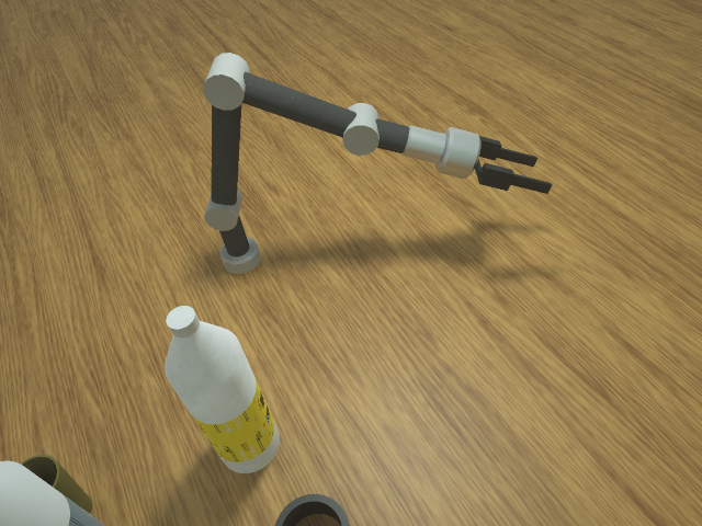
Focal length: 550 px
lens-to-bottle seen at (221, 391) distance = 0.606m
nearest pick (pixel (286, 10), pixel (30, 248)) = pixel (30, 248)
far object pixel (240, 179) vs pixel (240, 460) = pixel (240, 179)
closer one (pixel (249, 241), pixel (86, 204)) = pixel (249, 241)
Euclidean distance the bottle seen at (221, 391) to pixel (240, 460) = 0.176m
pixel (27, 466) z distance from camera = 0.690m
